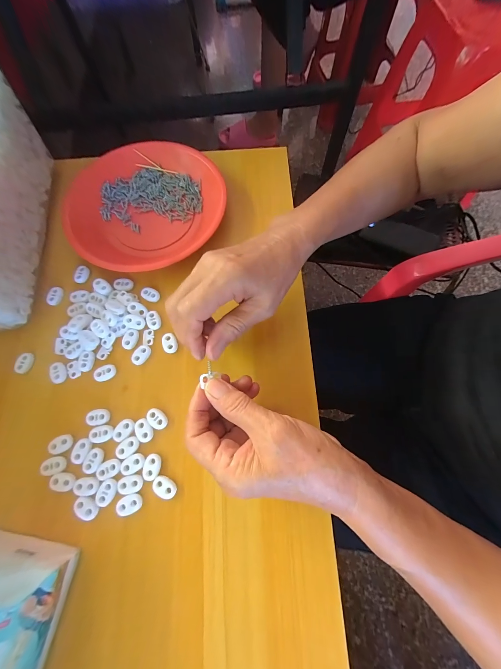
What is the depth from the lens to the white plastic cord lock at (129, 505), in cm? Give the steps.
Opposite edges: (116, 505), (142, 505)
Physical span across the line of sight ~ 2.3 cm
Span in the image = 142 - 116 = 26 px
Focal length ~ 260 px
Distance = focal length * physical span / span in the image = 260 * 2.3 / 26 = 23.0 cm
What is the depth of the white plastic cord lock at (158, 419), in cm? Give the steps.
Opposite edges: (146, 419), (167, 419)
Physical span across the line of sight ~ 2.1 cm
Span in the image = 167 - 146 = 21 px
Distance = focal length * physical span / span in the image = 260 * 2.1 / 21 = 26.0 cm
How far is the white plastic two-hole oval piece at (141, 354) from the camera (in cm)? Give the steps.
Opposite edges: (148, 345), (133, 363)
Physical span across the line of sight ~ 2.5 cm
Span in the image = sqrt((148 - 133)**2 + (363 - 345)**2) = 23 px
Distance = focal length * physical span / span in the image = 260 * 2.5 / 23 = 28.3 cm
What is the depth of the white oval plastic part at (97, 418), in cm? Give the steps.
Opposite edges: (85, 420), (110, 415)
Physical span across the line of sight ~ 2.6 cm
Span in the image = sqrt((110 - 85)**2 + (420 - 415)**2) = 25 px
Distance = focal length * physical span / span in the image = 260 * 2.6 / 25 = 27.0 cm
